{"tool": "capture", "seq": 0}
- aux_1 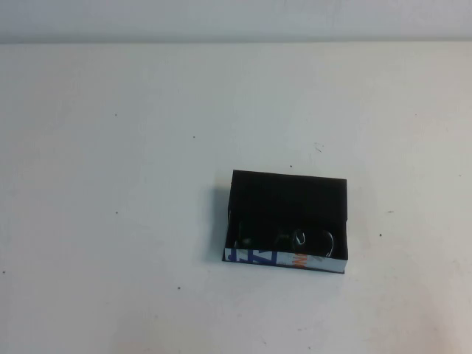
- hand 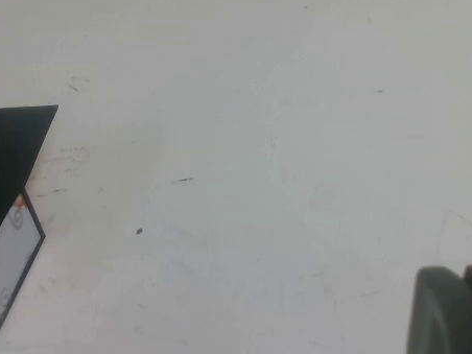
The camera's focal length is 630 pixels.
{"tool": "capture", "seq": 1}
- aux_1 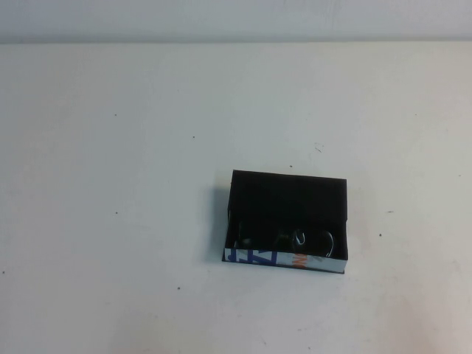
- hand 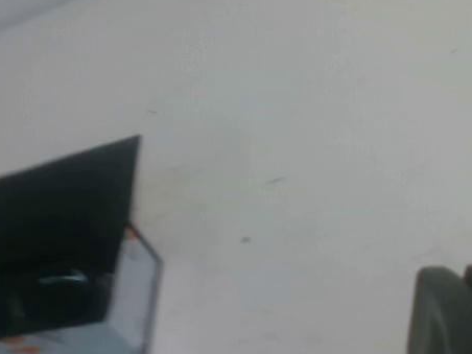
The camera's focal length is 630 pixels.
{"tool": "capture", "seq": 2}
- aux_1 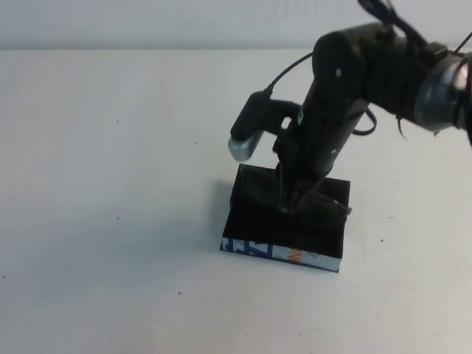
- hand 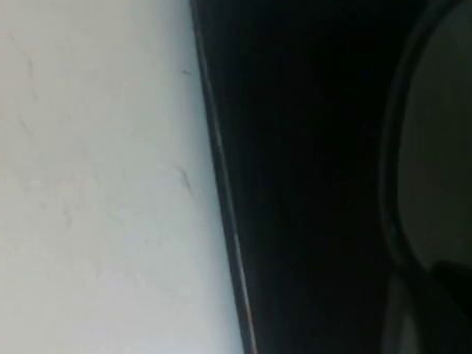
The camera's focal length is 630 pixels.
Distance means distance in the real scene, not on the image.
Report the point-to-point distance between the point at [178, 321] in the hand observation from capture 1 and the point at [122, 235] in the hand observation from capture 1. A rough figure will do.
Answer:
approx. 6 cm
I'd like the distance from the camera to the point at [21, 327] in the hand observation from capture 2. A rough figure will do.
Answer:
approx. 21 cm
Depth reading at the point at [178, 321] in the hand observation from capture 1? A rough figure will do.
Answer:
approx. 34 cm
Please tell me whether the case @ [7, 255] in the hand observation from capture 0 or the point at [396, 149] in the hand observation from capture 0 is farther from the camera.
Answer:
the point at [396, 149] in the hand observation from capture 0
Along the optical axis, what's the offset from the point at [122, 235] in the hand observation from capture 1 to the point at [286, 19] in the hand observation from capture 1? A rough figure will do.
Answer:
approx. 18 cm
